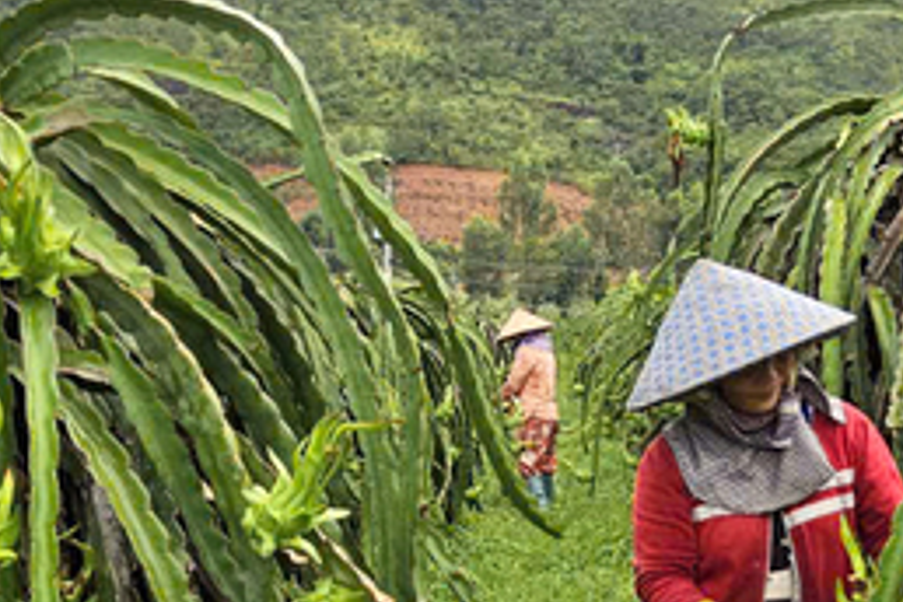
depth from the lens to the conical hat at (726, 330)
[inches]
The depth is 131.2 in.

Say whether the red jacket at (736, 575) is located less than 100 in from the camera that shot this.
no

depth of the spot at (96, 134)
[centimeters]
Maybe 263.9 cm.

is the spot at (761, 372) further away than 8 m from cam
no

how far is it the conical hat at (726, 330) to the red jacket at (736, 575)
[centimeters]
It comes to 47.7 cm.

